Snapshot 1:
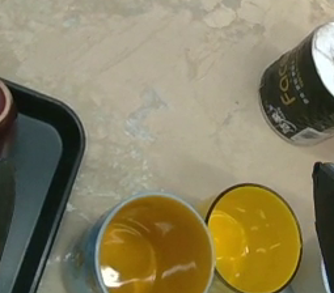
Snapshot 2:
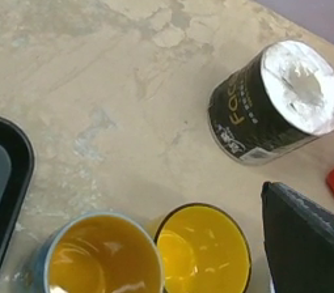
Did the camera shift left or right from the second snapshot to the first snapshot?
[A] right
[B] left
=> [B]
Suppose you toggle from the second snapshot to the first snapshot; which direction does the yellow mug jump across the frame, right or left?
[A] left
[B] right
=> [B]
